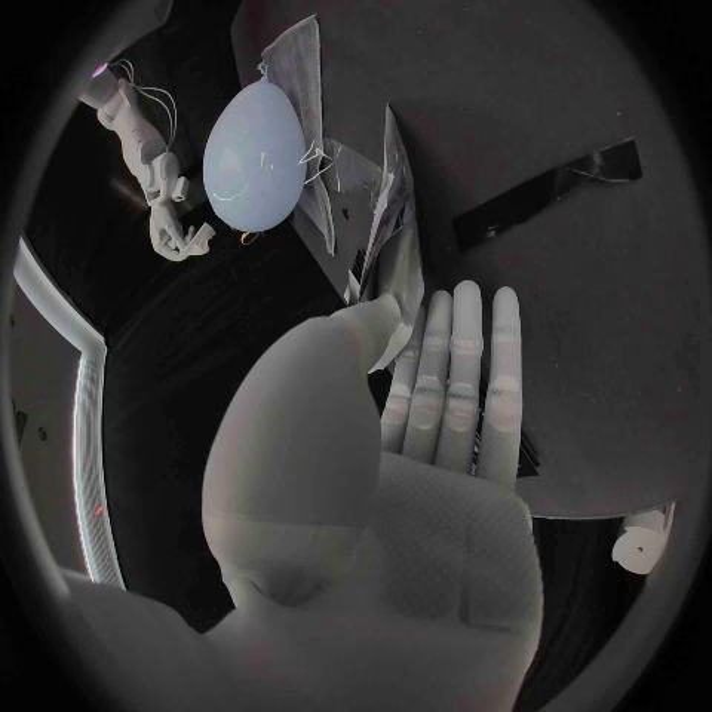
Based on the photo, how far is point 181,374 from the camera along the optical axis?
2.602 ft

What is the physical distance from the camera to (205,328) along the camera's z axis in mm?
859

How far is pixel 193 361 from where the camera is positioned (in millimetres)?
814

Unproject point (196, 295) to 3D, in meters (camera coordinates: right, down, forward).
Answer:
(-0.915, -0.277, 0.907)

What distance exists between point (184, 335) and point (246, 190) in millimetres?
994

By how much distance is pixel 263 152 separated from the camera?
0.201m

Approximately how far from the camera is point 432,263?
18.7 cm

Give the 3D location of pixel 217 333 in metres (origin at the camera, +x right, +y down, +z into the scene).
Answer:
(-0.696, -0.095, 0.853)

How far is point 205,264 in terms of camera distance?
948mm

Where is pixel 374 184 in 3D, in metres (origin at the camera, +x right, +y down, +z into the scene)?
(0.020, -0.163, 0.205)

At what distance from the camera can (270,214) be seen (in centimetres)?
27.6

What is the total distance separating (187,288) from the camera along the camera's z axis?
36.22 inches

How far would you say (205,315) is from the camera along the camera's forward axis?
2.879ft

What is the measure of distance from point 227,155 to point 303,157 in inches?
4.43

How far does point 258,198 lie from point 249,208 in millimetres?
21
